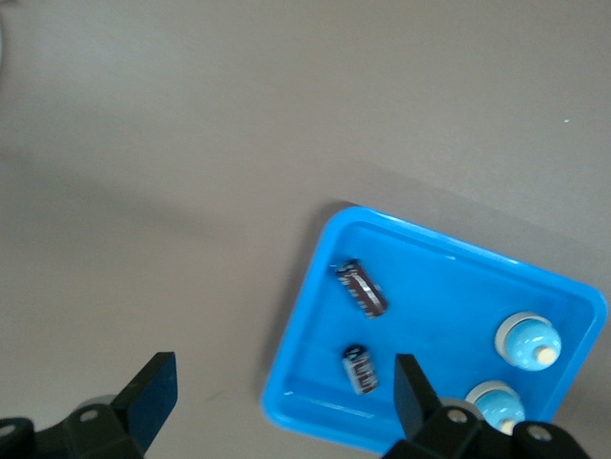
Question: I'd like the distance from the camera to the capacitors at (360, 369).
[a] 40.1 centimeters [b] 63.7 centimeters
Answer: [a] 40.1 centimeters

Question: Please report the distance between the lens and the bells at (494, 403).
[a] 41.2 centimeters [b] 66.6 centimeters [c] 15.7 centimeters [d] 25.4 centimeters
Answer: [a] 41.2 centimeters

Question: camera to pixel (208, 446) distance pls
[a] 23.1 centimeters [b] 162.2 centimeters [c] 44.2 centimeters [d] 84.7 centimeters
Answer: [c] 44.2 centimeters

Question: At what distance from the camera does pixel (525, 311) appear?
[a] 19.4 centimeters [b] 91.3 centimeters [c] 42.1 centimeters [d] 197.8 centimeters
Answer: [c] 42.1 centimeters

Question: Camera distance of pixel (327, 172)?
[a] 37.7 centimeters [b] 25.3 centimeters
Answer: [a] 37.7 centimeters

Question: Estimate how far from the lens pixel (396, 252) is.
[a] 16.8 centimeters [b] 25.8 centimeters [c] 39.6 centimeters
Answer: [c] 39.6 centimeters

